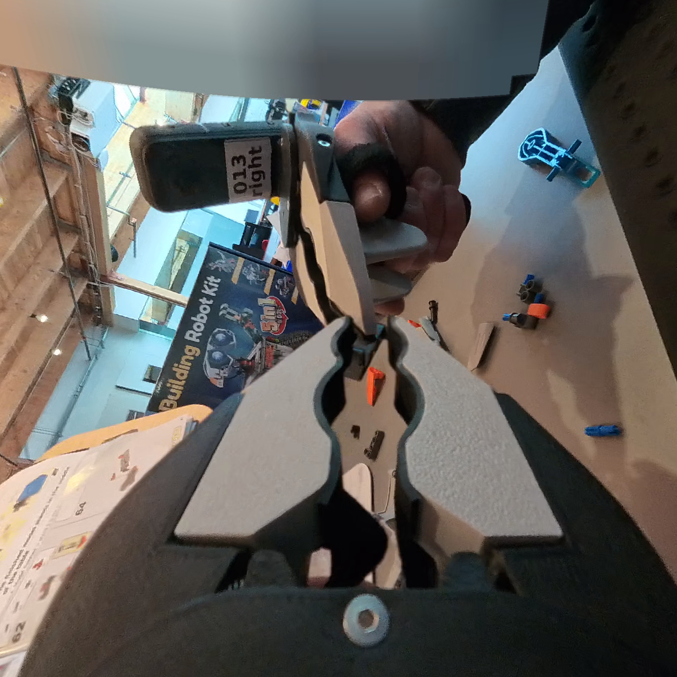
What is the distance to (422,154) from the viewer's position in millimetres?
242

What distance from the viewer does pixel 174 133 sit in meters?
0.220

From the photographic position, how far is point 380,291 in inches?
8.04

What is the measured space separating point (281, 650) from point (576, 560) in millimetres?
46

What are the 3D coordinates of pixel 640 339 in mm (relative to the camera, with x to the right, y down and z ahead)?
(150, 1, 173)

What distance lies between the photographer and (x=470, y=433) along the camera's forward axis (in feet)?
0.262

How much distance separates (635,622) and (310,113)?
24.7 centimetres

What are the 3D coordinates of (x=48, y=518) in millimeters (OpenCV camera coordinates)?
(-268, 170, 368)

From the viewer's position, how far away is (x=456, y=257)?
36.3cm

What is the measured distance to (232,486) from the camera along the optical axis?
0.235 ft

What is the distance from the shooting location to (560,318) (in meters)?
0.223

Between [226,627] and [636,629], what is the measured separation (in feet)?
0.181

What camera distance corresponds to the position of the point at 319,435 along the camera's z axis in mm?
82

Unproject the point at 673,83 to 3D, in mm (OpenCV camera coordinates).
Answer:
(170, -128, 182)

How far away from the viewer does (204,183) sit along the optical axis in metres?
0.241
